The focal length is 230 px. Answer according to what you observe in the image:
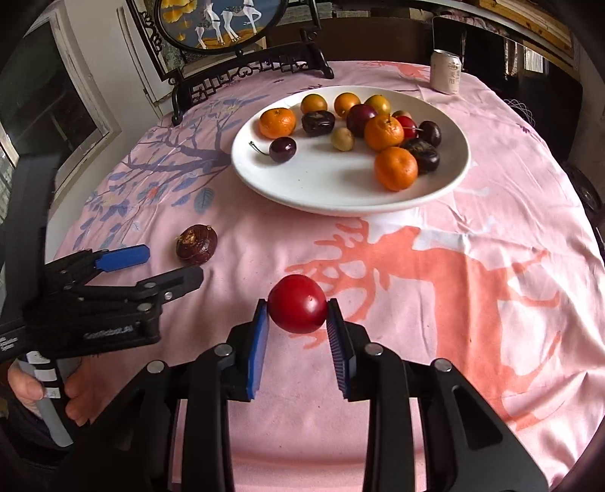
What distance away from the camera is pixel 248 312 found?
0.160 metres

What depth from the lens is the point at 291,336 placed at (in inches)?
5.74

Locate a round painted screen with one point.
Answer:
(223,22)

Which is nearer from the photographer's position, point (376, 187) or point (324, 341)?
point (324, 341)

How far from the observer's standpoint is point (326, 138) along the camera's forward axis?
0.822ft

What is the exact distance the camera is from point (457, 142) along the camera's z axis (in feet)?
0.601

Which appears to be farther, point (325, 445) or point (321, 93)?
point (321, 93)

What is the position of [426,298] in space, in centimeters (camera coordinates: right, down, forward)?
(8.6, 3.5, 13.9)

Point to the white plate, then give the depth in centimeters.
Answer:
[313, 189], 20.6 centimeters

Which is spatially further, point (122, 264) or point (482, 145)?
point (482, 145)

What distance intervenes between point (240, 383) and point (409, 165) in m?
0.185

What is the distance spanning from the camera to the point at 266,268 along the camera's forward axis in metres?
0.178

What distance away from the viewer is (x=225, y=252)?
194mm

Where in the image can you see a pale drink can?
(446, 72)

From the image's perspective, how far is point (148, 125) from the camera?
1078 millimetres

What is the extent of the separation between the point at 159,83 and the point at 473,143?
1.623 m

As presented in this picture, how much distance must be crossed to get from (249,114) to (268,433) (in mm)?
423

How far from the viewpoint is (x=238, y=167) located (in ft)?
0.656

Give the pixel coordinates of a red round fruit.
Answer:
[297, 309]

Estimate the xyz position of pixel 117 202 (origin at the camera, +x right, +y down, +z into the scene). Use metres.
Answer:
(-0.312, -0.077, 0.304)

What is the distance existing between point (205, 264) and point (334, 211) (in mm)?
119
